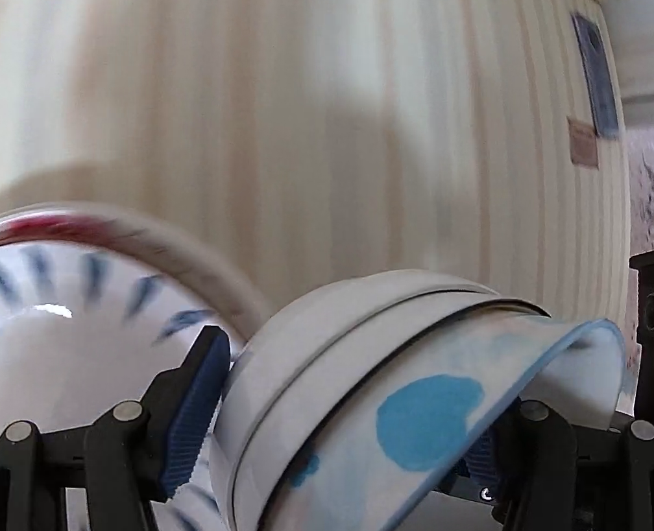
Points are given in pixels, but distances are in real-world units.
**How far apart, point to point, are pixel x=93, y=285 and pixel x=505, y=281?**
25.4 cm

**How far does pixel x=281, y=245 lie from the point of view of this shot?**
18.3 cm

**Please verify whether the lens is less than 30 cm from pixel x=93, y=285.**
yes

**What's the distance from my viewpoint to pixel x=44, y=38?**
11.8 cm

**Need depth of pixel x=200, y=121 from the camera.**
16.0 cm

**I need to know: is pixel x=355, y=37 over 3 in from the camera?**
yes

